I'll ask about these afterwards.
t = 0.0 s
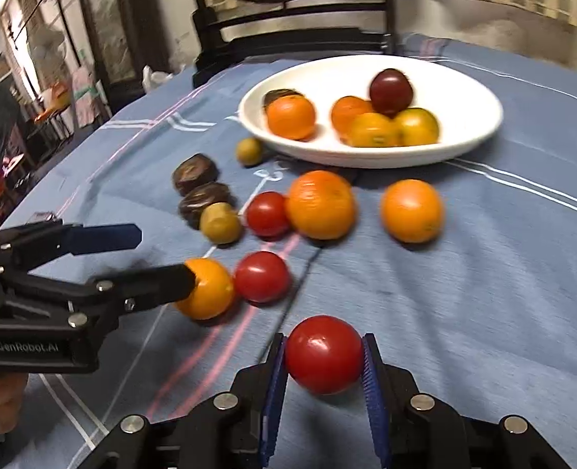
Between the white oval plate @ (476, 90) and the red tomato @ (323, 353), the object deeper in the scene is the white oval plate.
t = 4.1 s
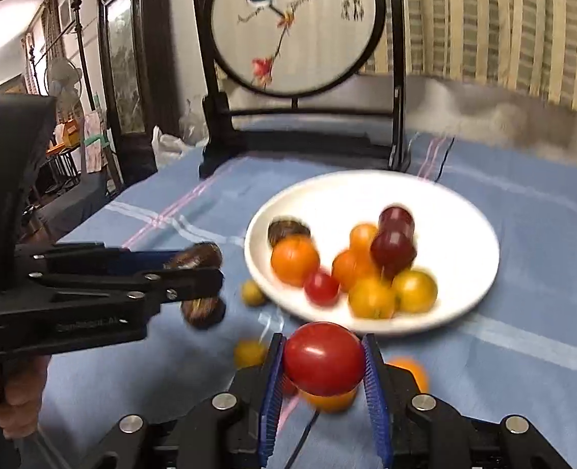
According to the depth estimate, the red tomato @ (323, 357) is 0.10 m from the camera.
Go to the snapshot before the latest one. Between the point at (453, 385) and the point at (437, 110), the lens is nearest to the point at (453, 385).
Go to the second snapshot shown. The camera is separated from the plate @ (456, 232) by 0.31 m.
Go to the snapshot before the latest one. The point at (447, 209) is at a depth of 0.19 m.
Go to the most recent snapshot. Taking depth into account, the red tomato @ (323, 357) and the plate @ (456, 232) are 0.28 m apart.
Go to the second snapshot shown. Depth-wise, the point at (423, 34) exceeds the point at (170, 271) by 0.63 m.
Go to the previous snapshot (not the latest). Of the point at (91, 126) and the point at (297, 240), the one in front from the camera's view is the point at (297, 240).
